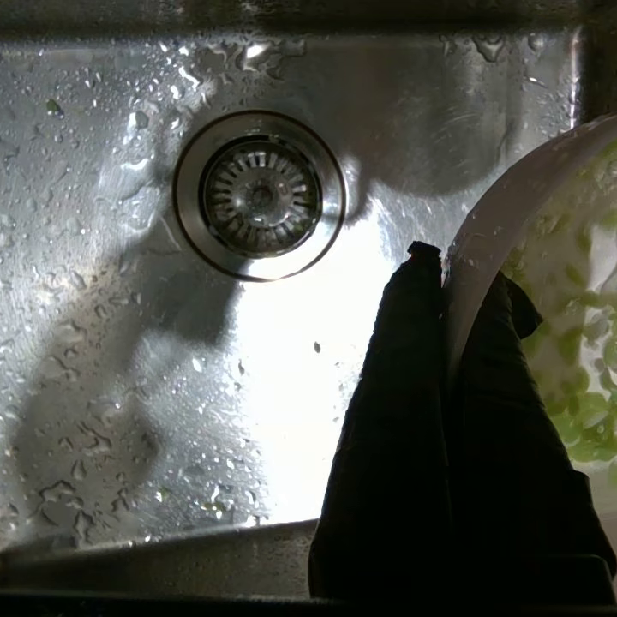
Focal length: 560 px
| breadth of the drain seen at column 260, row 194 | 11 cm |
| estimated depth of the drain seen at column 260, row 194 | 39 cm |
